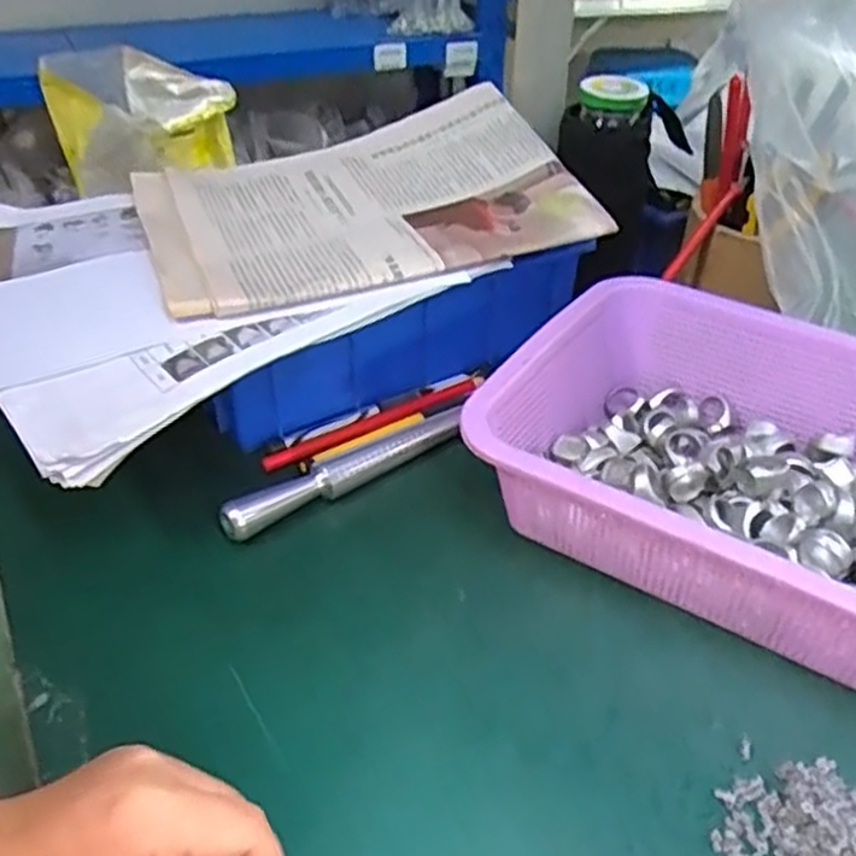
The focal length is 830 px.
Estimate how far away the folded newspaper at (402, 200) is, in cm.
57.8
